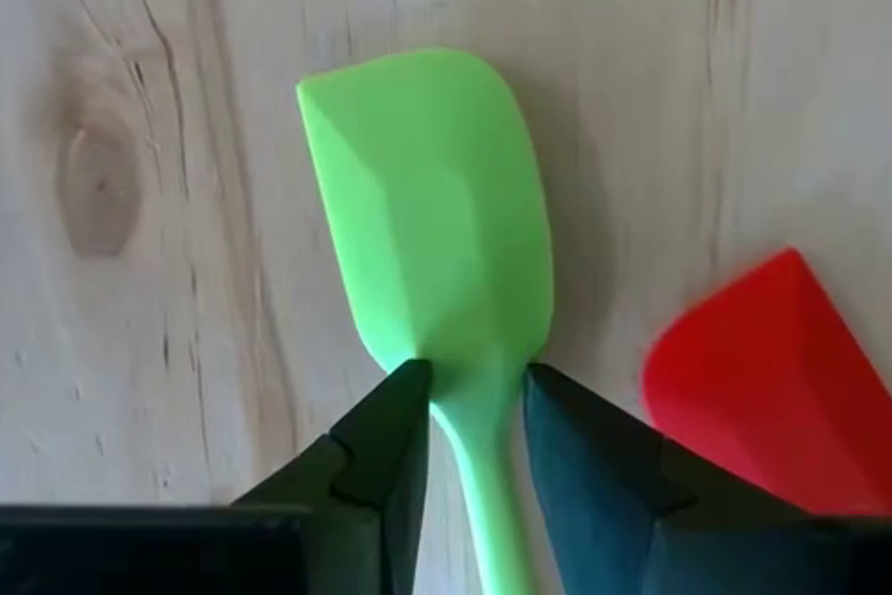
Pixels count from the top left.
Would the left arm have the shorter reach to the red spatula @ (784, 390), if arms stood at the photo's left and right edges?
no
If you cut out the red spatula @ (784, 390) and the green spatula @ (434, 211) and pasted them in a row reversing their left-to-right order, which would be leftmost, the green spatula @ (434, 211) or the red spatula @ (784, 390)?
the red spatula
